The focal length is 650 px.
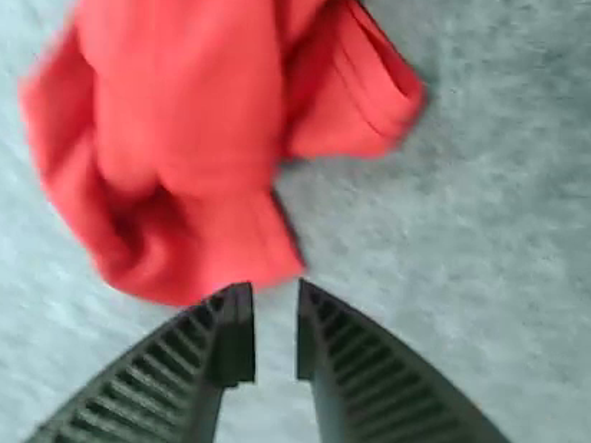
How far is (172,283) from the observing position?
27.6cm

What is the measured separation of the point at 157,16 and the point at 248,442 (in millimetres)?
183

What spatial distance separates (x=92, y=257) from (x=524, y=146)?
0.172 m

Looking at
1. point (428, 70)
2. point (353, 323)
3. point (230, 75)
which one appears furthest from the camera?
point (428, 70)

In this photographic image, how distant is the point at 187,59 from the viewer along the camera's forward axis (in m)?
0.225

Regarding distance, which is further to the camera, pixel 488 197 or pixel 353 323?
pixel 488 197

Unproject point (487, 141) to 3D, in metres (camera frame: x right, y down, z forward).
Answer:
(0.073, -0.031, 0.247)

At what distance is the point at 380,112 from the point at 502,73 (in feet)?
0.162

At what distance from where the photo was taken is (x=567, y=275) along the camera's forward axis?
0.777ft

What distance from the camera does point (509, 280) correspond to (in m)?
0.244

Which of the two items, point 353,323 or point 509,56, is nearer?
point 353,323

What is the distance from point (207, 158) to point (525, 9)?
132 mm

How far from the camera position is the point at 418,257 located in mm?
258

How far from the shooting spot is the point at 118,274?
26.3 centimetres

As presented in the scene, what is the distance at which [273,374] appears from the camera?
28.3 centimetres

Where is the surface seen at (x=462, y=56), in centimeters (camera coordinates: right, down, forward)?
(6.5, -6.4, 24.9)

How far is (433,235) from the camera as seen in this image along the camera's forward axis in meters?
0.256

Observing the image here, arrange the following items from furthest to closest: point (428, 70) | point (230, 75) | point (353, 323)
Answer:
point (428, 70)
point (230, 75)
point (353, 323)

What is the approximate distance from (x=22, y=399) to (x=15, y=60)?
0.172 metres

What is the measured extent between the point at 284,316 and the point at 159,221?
0.069 meters

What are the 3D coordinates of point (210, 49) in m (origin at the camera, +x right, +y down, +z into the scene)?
(-0.030, -0.060, 0.224)

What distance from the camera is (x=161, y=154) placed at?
0.806 feet

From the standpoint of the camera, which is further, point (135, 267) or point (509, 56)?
point (135, 267)
